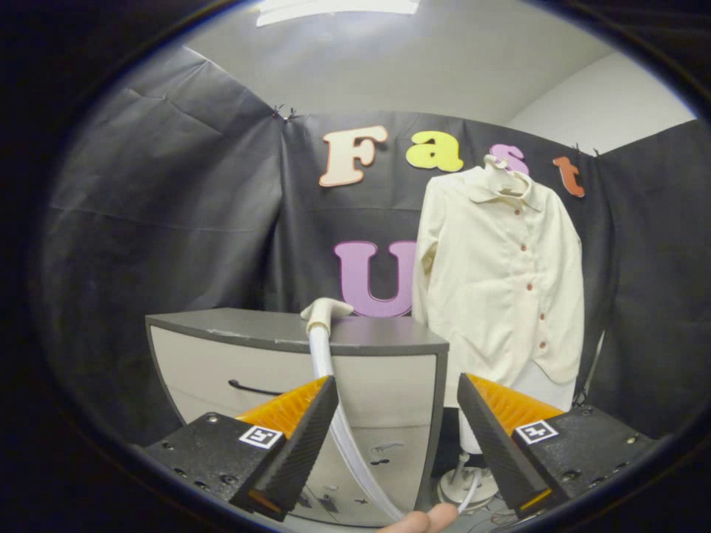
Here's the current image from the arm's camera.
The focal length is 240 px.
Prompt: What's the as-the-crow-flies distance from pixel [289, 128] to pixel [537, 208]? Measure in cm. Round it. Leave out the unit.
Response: 100

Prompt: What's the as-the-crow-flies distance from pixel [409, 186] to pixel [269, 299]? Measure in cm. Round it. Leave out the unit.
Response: 66

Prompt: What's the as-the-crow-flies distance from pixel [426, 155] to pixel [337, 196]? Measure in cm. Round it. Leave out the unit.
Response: 39

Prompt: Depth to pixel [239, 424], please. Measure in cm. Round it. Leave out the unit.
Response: 7

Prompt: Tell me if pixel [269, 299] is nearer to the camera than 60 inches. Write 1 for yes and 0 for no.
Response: 1

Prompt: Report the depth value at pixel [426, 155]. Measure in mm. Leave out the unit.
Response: 833

